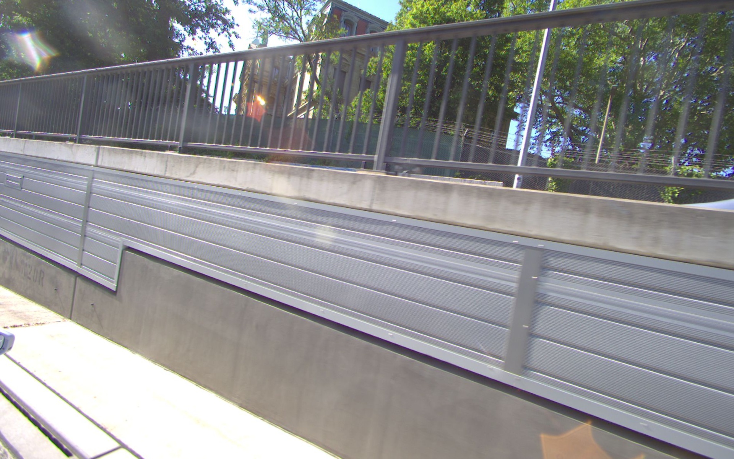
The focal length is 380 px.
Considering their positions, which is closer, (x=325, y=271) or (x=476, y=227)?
(x=476, y=227)

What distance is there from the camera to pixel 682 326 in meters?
1.66

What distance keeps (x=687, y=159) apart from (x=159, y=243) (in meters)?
4.08

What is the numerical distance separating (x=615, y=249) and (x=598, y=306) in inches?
11.0

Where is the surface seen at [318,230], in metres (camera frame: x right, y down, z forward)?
(-0.36, -0.06, 2.70)

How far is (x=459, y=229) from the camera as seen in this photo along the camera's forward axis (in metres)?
2.27

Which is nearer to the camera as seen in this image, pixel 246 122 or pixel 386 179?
pixel 386 179

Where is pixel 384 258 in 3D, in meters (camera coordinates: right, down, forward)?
(0.10, 0.12, 2.41)

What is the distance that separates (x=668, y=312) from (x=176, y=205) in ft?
12.4

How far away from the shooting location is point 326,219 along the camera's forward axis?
8.76ft

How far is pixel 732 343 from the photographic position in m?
1.56

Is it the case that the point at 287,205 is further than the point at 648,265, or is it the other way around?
the point at 287,205

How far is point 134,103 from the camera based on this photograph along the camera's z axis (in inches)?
174

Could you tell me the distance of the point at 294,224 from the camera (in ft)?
9.28

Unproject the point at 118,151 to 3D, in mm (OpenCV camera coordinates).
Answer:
(-2844, -965, 4294)

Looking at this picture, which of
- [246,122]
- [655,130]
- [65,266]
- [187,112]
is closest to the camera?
[655,130]

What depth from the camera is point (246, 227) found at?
10.1ft

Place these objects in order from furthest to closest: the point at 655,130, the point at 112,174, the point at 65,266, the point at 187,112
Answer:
1. the point at 65,266
2. the point at 112,174
3. the point at 187,112
4. the point at 655,130

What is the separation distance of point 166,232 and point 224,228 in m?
0.84

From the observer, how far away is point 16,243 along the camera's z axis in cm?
561

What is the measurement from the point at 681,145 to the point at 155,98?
4775mm

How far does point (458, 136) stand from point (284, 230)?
1.41m

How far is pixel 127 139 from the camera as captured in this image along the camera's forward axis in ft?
15.0
